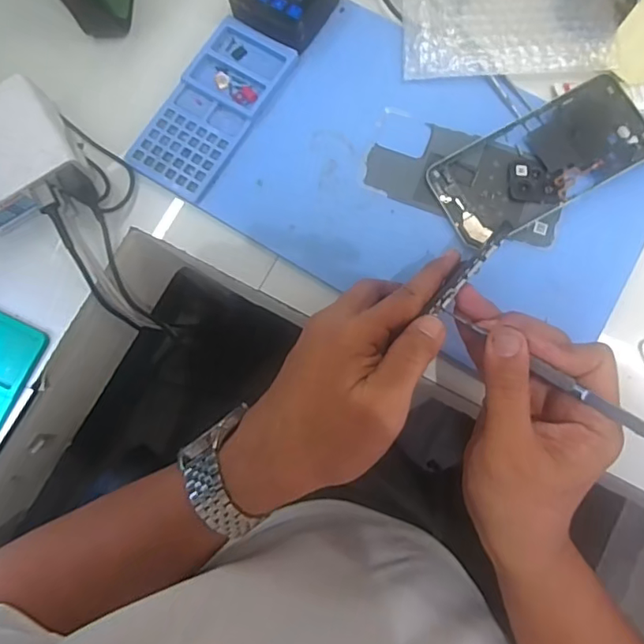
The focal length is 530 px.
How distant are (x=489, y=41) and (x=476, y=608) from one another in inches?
16.72

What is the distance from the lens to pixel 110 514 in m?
0.343

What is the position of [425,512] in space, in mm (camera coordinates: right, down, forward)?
(107, 189, 554)

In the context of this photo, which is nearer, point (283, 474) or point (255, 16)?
point (283, 474)

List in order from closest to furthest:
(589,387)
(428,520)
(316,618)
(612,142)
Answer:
(589,387), (316,618), (612,142), (428,520)

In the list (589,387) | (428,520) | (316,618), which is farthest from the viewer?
(428,520)

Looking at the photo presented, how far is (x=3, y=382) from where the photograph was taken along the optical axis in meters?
0.404

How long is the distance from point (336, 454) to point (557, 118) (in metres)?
0.302

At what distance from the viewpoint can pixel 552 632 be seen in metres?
0.321

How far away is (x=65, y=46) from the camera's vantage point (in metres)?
0.440

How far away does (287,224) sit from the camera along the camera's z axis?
1.324 ft

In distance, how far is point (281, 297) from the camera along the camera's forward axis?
15.89 inches

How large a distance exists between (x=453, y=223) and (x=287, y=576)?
0.858ft

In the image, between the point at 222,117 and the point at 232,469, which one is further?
the point at 222,117

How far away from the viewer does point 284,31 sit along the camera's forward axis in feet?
1.304

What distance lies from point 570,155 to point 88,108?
1.293 feet

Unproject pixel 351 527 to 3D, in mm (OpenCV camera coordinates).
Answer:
(24, 153, 421)

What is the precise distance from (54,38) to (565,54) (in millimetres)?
425

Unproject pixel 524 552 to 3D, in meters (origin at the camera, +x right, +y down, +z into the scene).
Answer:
(0.113, 0.126, 0.301)

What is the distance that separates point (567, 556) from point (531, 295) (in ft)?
0.561

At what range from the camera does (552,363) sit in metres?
0.286

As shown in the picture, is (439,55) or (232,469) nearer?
(232,469)

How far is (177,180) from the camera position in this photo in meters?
0.405
